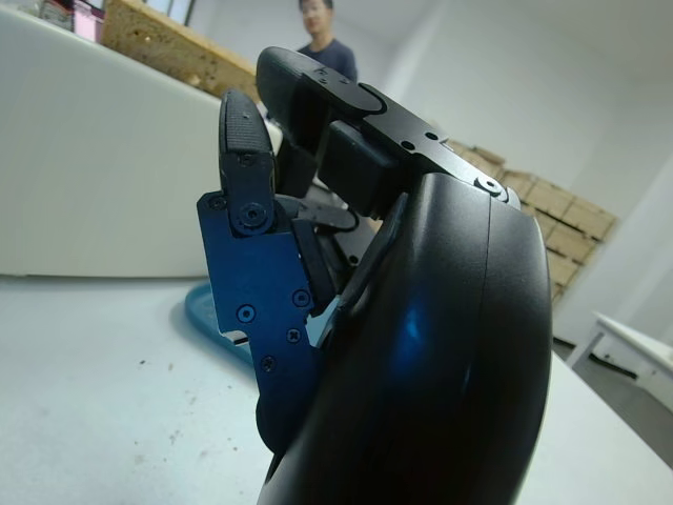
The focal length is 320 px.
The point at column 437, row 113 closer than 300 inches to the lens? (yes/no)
yes
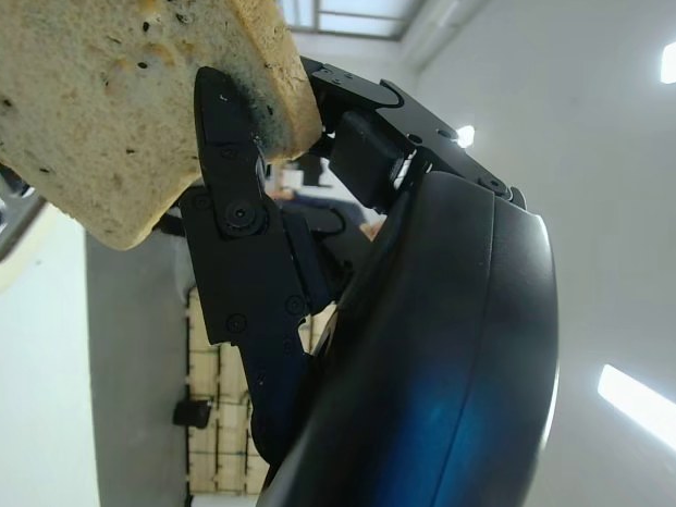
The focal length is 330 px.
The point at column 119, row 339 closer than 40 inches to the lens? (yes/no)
no
